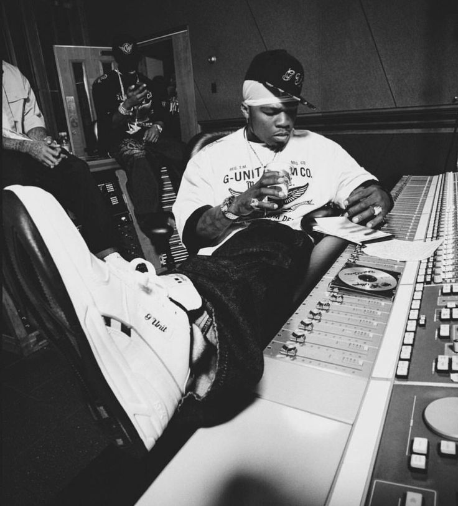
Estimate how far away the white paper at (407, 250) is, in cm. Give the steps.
Endpoints: (361, 249), (437, 249)
Real size ≈ 20.9 cm
Size in pixels = 437 − 361 = 76 px
Focal length ≈ 370 px
Depth = focal length × real size / size in pixels = 370 × 20.9 / 76 = 101.7 cm
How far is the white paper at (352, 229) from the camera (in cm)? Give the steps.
Endpoints: (314, 218), (385, 239)
Real size ≈ 24.9 cm
Size in pixels = √((385 − 314)² + (239 − 218)²) = 74 px
Depth = focal length × real size / size in pixels = 370 × 24.9 / 74 = 124.5 cm
